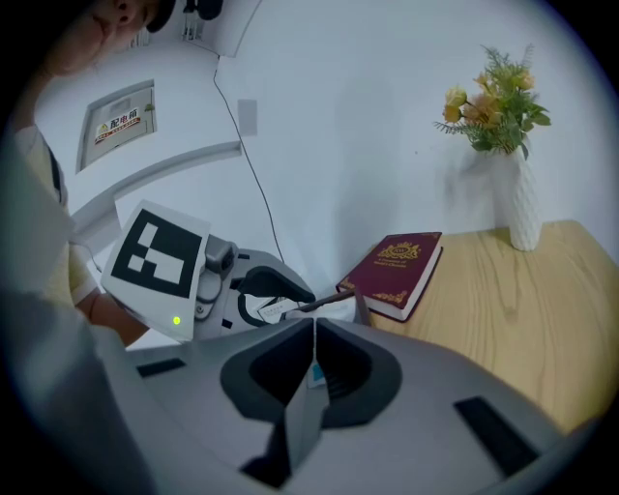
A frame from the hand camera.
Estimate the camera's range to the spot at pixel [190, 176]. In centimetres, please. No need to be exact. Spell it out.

fifty-one centimetres

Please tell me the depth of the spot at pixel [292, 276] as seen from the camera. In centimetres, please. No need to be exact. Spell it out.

eighteen centimetres

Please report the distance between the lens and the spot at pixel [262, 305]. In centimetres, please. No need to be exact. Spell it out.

sixty-six centimetres

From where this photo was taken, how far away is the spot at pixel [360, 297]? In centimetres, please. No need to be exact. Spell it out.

seventeen centimetres

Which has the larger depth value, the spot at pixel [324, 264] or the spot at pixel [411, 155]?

the spot at pixel [324, 264]

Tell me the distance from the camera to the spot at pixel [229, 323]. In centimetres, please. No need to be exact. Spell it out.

eleven centimetres

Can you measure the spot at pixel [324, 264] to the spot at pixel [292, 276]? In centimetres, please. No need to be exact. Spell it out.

fifty-seven centimetres

